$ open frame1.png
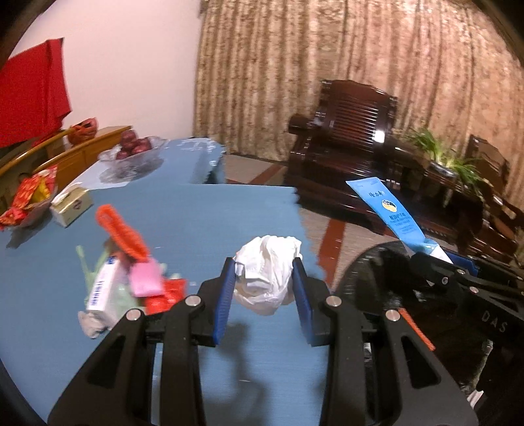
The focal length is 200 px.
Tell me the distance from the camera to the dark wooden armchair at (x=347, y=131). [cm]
Somewhere near 154.4cm.
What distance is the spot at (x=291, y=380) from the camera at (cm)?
It's 17.2cm away.
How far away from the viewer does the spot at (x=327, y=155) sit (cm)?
The camera is 142.7cm from the spot at (x=327, y=155).
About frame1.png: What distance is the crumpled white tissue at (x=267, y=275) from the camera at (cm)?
It's about 11.0cm away.
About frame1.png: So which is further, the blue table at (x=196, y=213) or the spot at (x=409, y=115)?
The spot at (x=409, y=115) is further.
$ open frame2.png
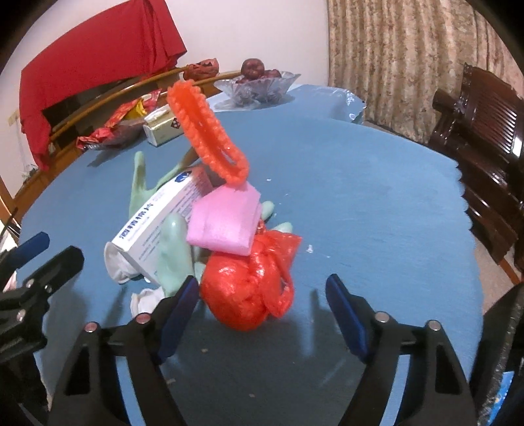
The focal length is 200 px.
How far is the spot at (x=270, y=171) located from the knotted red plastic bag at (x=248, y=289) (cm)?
Straight line: 17.9cm.
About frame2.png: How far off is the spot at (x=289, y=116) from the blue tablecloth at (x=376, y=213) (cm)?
30.9cm or so.
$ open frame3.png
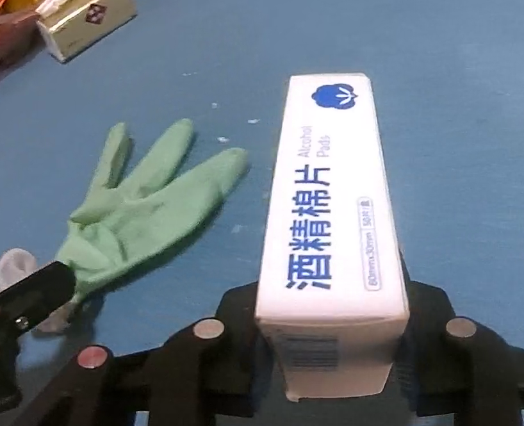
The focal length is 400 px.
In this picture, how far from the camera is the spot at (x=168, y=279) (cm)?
It's 19.4cm away.
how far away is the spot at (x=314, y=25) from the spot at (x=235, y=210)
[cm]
Looks like 19.6cm.
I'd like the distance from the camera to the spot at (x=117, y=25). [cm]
Looks like 43.8cm.
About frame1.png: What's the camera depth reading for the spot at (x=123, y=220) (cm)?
That's 37.8cm.
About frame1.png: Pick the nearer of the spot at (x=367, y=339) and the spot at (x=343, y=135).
That's the spot at (x=367, y=339).
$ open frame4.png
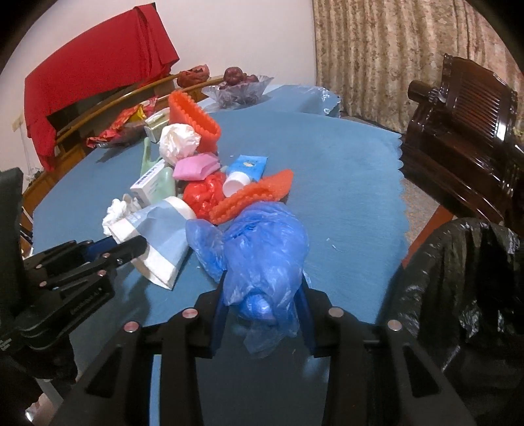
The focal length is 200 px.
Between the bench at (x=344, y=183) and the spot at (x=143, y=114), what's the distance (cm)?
They're about 70.3cm apart.
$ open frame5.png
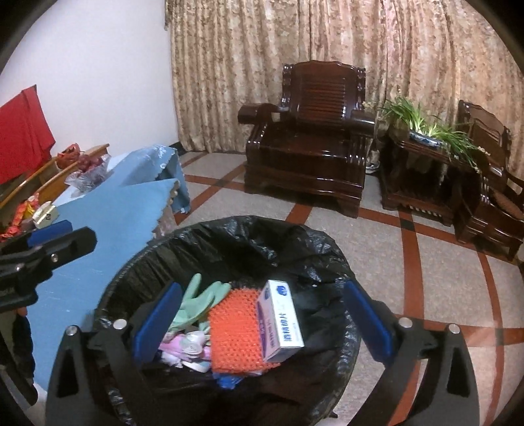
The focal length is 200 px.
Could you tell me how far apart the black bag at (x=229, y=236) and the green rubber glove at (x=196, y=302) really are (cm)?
I get 11.8cm.
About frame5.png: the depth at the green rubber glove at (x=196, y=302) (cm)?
It's 28.5cm away.
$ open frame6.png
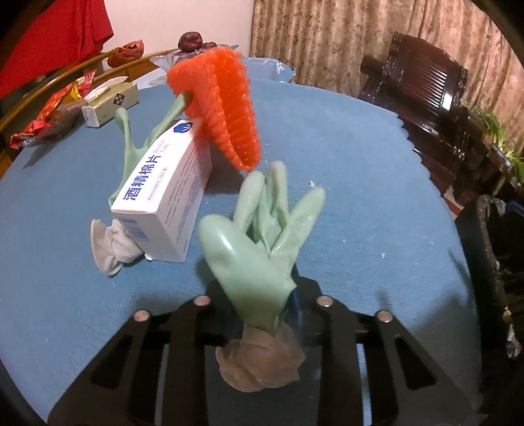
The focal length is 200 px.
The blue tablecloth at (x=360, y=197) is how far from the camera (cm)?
17.8cm from the camera.
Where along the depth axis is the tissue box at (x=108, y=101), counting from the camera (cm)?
About 26.2cm from the camera.
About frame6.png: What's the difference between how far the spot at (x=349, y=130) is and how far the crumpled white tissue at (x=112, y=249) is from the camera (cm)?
Depth difference is 15.6cm.
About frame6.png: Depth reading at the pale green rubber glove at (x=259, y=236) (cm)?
Its depth is about 10.8cm.
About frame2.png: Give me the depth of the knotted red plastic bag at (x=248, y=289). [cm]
Estimated at 11.0cm.
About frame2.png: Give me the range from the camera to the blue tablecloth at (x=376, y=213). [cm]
Its depth is about 18.7cm.
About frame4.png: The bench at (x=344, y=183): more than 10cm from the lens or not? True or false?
True
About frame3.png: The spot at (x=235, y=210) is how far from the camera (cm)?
20.9cm, roughly.
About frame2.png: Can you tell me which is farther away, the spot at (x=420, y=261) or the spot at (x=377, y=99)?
The spot at (x=377, y=99) is more distant.
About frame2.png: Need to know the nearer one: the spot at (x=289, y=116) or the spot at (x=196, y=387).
Going with the spot at (x=196, y=387).
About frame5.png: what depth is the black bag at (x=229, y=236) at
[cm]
About 32.1cm from the camera.
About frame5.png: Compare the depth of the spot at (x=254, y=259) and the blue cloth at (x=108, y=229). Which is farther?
The blue cloth at (x=108, y=229) is deeper.
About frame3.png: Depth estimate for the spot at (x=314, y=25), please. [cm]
Roughly 31.0cm from the viewpoint.
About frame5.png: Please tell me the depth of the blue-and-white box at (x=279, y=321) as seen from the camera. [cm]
Close to 22.2cm.
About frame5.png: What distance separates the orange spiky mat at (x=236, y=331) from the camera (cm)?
25.1cm.
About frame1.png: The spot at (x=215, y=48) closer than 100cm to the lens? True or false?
False
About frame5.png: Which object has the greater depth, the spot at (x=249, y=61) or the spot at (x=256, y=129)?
The spot at (x=249, y=61), by depth.
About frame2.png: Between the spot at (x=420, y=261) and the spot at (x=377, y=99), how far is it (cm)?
Around 217.8cm.
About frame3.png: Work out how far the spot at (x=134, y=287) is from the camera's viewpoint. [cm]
19.6cm from the camera.
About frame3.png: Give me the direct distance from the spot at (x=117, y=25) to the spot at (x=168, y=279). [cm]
Best guess: 38.6cm.
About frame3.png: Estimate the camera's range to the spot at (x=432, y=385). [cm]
The depth is 6.5cm.
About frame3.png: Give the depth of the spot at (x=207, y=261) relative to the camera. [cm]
The spot at (x=207, y=261) sits about 19.5cm away.
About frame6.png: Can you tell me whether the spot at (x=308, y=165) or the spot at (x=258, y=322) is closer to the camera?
the spot at (x=258, y=322)
